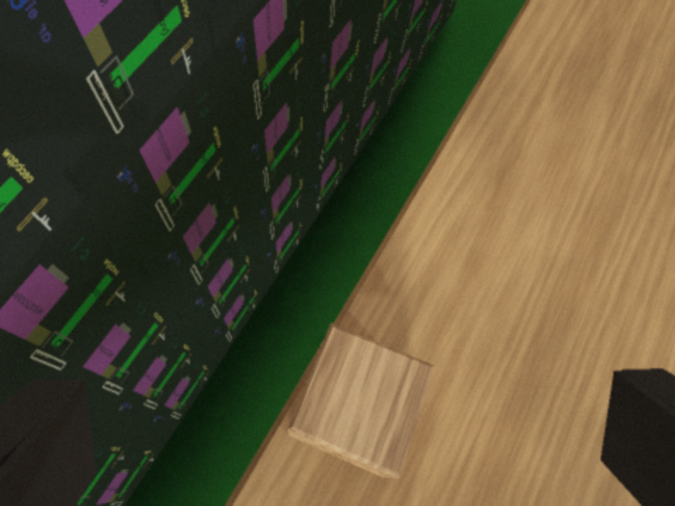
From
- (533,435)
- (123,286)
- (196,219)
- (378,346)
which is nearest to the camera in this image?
(378,346)

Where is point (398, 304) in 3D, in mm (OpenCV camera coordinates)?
(20, 17, 171)

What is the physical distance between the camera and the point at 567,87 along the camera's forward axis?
213 mm

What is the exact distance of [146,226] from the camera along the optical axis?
1.533 feet

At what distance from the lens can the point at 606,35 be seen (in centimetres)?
22.6

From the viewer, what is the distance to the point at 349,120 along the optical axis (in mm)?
954

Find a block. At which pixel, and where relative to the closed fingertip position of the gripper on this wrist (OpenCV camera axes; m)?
(362,402), offset (0.004, 0.004, 0.026)

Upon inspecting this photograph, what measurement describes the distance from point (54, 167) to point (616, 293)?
0.321m

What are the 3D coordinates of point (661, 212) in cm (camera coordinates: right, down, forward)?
(11.7, -1.5, 19.2)

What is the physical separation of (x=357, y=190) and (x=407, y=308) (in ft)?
3.256

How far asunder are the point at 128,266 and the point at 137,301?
0.066m

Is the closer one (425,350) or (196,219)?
(425,350)

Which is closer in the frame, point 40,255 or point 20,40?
point 20,40

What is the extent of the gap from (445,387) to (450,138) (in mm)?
95

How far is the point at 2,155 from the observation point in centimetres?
27.9

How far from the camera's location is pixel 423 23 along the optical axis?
3.679 feet

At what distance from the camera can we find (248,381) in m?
0.968

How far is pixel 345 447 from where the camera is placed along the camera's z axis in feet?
0.410
